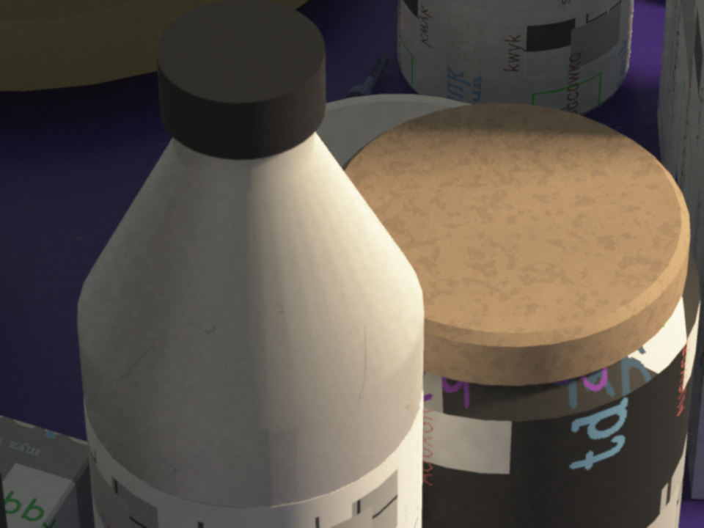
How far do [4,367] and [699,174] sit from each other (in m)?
0.185

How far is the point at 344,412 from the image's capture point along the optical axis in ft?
1.843

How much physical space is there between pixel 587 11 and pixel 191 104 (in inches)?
11.99

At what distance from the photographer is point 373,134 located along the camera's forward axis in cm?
81.7

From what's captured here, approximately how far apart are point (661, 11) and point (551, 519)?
274 mm

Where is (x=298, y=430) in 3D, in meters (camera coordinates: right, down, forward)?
(-0.010, 0.031, 0.559)

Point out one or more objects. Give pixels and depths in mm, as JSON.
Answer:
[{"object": "bottle", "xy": [251, 307], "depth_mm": 551}]

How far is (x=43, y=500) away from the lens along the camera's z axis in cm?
69.4

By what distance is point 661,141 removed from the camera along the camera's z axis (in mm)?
836

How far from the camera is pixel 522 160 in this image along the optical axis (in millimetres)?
659

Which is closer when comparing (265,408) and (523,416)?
(265,408)

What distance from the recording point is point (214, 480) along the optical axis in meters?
0.567

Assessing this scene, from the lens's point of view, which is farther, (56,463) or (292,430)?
(56,463)

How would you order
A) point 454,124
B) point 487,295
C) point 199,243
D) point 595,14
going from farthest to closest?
point 595,14 → point 454,124 → point 487,295 → point 199,243

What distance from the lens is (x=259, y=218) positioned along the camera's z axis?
54.7cm

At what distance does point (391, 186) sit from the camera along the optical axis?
0.653m

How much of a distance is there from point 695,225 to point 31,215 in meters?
0.190

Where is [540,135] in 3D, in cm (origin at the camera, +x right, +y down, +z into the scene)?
(4.1, -2.8, 66.6)
